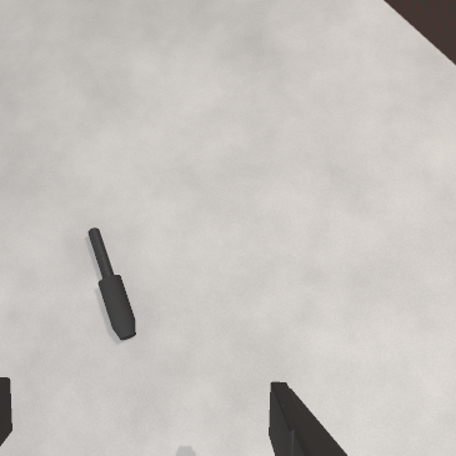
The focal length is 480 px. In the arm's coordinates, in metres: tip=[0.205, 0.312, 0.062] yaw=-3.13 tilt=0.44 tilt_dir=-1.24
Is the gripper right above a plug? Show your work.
Plug: pixel (113, 291)
Spot straight below the gripper: (186, 402)
Error right in the image ≈ -0.035 m
Error up in the image ≈ 0.052 m
Image right, in the arm's axes = (cos(yaw), sin(yaw)) = (cos(-3.13), sin(-3.13)) = (-1.000, -0.012)
Image up, in the arm's axes = (-sin(yaw), cos(yaw)) = (0.012, -1.000)
Move = error right × image right + error up × image up = -0.035 × (-1.000, -0.012) + 0.052 × (0.012, -1.000) = (0.036, -0.052) m
New position = tip + move = (0.205, 0.312) + (0.036, -0.052) = (0.241, 0.260) m
Length of the move = √(0.036² + (-0.052)²) = 0.063 m
Lined up (within 0.02 m)? 0.063 ≥ 0.02, so no
